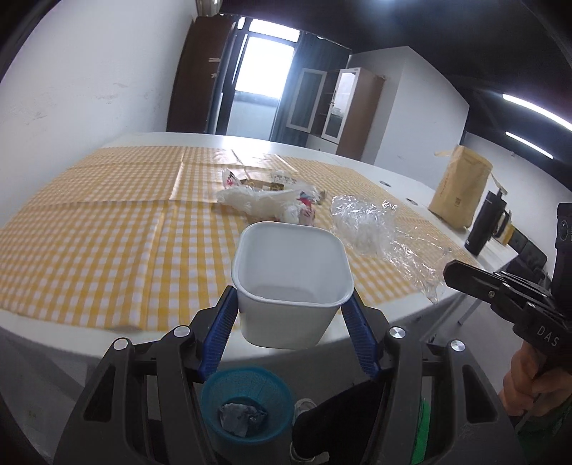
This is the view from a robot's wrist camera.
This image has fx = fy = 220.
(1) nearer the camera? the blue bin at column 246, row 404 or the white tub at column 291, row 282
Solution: The white tub
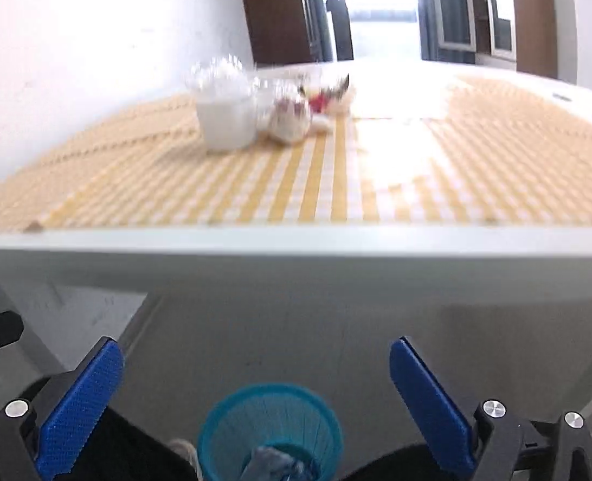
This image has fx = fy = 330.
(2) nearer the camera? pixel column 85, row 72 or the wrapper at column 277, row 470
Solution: The wrapper at column 277, row 470
